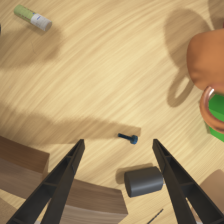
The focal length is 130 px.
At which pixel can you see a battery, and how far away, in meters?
(33, 17), 0.078 meters

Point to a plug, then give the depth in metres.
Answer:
(143, 181), 0.128 metres

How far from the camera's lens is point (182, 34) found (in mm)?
112

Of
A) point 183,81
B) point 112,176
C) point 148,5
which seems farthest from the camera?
point 112,176

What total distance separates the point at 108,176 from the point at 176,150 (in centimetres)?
9.5

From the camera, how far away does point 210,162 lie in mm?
188

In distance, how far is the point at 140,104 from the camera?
0.129 metres

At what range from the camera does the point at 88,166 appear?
5.57 inches

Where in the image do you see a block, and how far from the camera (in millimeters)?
(93, 205), 118 millimeters

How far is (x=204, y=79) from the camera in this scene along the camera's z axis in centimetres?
10.8

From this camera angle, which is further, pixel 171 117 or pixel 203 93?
pixel 171 117

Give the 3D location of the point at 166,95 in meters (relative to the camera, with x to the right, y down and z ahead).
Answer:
(0.057, -0.018, 0.130)

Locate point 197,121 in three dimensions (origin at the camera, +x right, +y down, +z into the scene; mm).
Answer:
(113, 12, 149)

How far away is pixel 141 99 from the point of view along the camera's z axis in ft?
0.418

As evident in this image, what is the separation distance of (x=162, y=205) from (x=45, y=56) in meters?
0.298

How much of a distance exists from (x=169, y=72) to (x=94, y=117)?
3.48 inches

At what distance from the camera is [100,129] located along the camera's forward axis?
130 millimetres

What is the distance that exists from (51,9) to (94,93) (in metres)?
0.093

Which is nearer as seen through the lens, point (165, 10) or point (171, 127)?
point (165, 10)

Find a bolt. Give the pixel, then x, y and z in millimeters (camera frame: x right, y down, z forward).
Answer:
[132,138], at (21, 27, 132)

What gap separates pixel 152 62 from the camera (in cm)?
11.8
